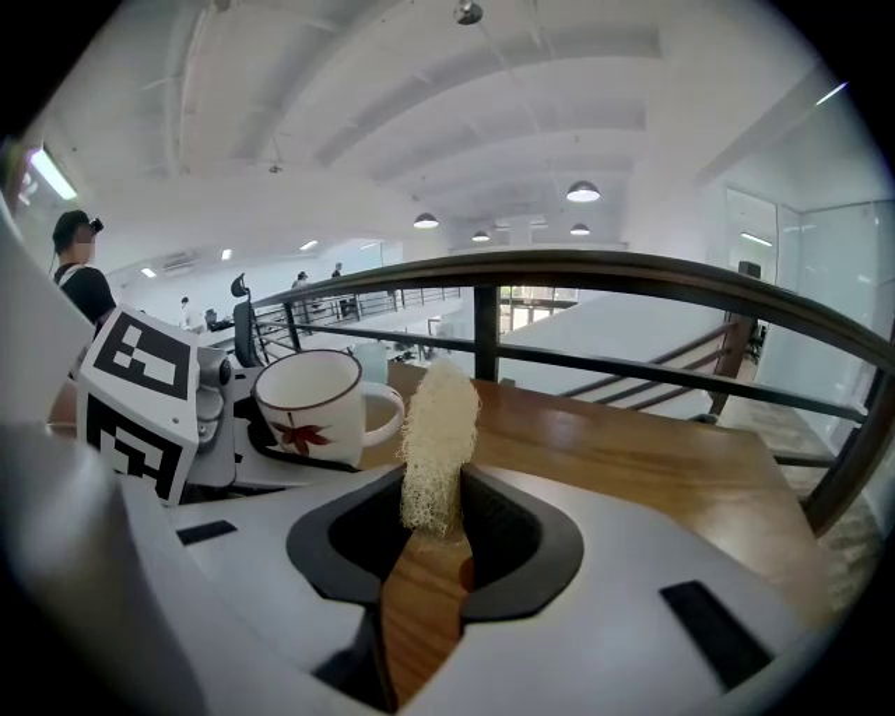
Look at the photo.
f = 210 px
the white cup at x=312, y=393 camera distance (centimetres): 15
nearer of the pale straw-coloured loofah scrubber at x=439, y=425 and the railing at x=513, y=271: pale straw-coloured loofah scrubber
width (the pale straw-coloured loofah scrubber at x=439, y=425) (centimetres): 3
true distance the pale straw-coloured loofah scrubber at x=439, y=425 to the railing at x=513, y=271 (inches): 17
